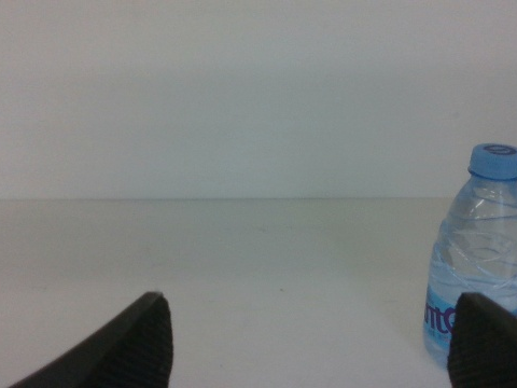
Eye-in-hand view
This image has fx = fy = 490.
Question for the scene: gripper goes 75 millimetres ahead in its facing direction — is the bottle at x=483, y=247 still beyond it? yes
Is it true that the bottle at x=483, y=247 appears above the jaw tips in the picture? yes
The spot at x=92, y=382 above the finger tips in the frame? no
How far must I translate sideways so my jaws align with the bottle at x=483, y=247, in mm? right by 119 millimetres
